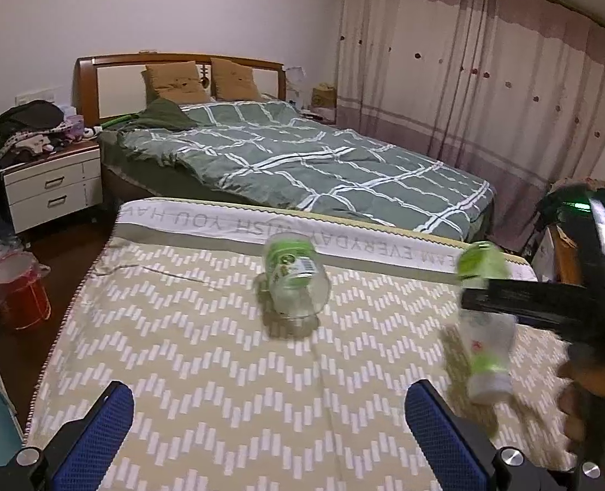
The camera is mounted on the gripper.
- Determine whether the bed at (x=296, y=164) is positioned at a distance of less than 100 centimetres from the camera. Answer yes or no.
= No
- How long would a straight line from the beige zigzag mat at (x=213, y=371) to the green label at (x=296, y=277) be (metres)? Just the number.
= 0.100
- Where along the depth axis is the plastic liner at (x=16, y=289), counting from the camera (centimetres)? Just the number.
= 88.8
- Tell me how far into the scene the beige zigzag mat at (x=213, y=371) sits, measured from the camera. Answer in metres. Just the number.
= 0.226
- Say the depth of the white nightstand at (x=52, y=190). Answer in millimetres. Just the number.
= 1416
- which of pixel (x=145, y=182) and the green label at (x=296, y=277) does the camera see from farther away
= pixel (x=145, y=182)
